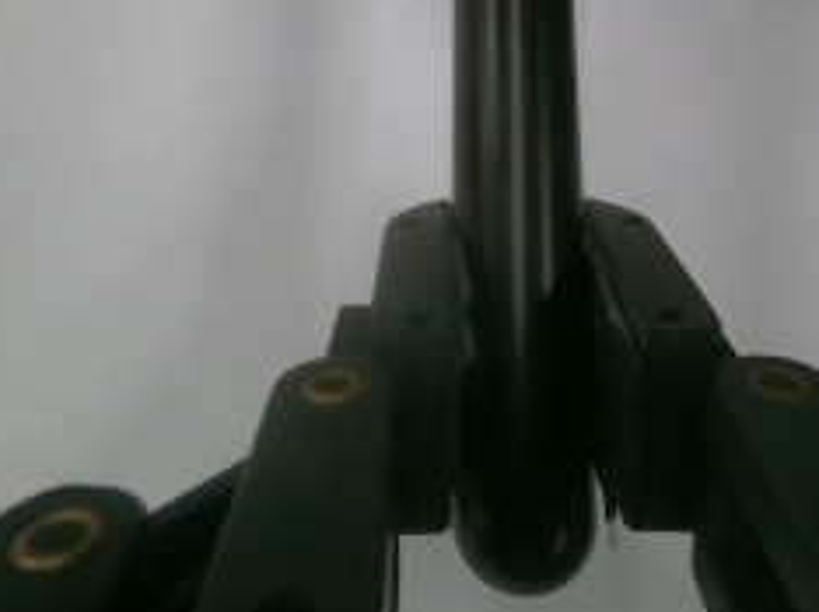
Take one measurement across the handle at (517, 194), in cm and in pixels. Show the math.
True size ≈ 1.5 cm
Endpoints: (453, 197), (579, 193)
Apparent size = √((579 − 453)² + (197 − 193)²) = 126 px
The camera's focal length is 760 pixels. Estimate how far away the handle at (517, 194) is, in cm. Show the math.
Distance from the camera = focal length × true size / apparent size = 760 × 1.5 / 126 = 9.0 cm
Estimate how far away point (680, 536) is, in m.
0.137
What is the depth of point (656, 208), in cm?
15.9
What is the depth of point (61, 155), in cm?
14.7
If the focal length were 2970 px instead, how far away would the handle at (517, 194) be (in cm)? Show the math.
Distance from the camera = focal length × true size / apparent size = 2970 × 1.5 / 126 = 35.4 cm
